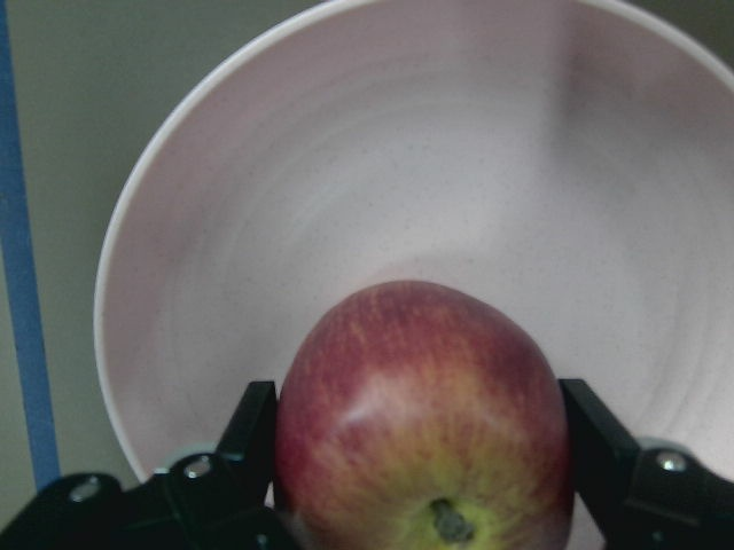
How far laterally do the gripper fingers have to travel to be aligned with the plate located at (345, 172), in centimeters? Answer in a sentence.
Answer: The lateral move that lines the hand up with the plate located at (345, 172) is 2.0cm to the left.
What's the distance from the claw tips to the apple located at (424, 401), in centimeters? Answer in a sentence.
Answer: The distance separating the apple located at (424, 401) from the fingertips is 5.6cm.
